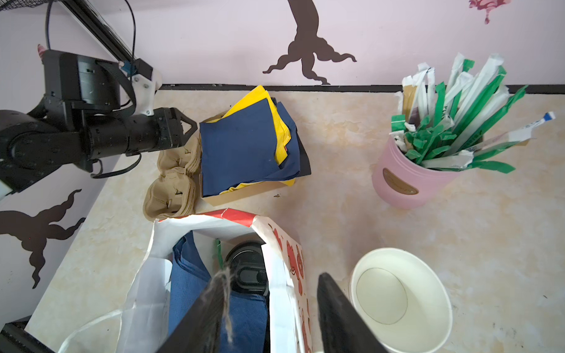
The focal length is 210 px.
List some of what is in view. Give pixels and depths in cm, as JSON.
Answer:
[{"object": "bag", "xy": [148, 280], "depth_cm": 20.1}, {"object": "blue napkin", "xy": [187, 280], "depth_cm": 20.8}, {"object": "cup", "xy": [247, 266], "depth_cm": 28.5}]

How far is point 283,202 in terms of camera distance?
0.463 m

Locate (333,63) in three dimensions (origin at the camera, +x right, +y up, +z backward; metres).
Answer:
(0.130, 0.277, -0.537)

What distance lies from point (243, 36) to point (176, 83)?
1.143 feet

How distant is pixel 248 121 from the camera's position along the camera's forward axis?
1.655ft

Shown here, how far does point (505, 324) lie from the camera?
332mm

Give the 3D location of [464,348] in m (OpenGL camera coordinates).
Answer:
(0.260, -0.230, -0.329)

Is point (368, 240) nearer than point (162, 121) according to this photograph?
No

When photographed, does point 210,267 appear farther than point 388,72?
No

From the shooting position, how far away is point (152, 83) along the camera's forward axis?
0.347 m

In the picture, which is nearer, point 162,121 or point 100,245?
point 162,121

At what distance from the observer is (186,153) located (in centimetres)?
53.9

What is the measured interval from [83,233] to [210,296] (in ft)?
2.282

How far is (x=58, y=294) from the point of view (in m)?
0.482

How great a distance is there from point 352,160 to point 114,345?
0.613 metres

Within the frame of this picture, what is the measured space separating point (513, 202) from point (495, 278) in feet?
0.427

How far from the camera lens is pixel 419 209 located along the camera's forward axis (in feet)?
1.338

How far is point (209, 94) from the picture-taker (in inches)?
25.43
